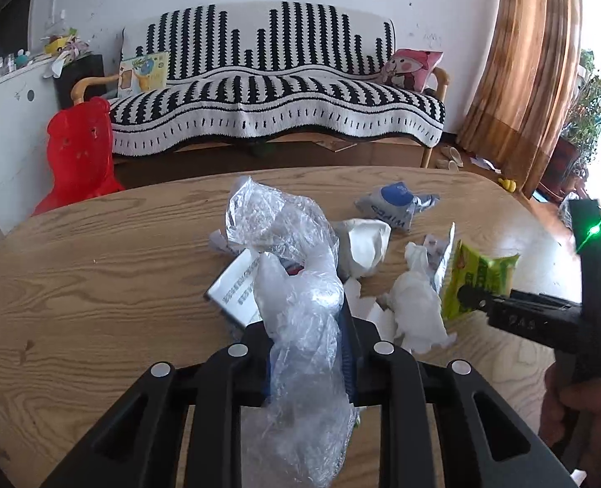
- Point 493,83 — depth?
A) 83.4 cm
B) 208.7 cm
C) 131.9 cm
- C)
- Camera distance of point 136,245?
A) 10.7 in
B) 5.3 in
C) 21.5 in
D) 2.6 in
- A)
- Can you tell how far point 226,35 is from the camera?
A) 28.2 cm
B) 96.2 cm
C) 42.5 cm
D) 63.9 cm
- B)
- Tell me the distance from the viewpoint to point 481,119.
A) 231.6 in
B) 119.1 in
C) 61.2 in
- C)
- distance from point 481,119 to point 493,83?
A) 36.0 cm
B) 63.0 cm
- A)
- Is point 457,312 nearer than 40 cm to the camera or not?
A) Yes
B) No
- A)
